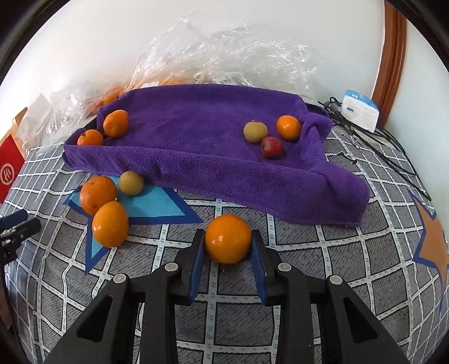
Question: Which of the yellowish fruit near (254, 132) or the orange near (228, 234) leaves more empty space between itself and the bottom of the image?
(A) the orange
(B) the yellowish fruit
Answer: B

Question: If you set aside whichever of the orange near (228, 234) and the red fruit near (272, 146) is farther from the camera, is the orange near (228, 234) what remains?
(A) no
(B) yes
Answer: B

